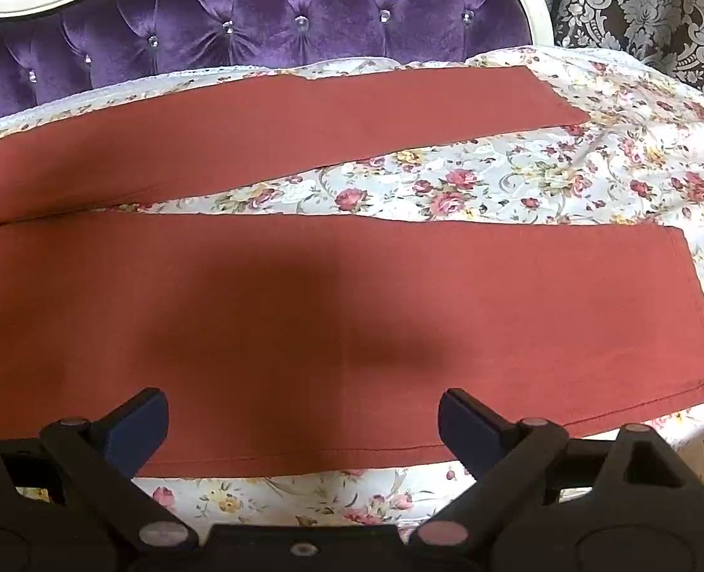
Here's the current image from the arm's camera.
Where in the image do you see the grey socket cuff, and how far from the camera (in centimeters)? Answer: I can't tell, because I don't see any grey socket cuff.
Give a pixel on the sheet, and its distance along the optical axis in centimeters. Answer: (618, 175), 35.9 cm
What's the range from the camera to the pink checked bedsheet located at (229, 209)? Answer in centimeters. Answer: I don't see a pink checked bedsheet.
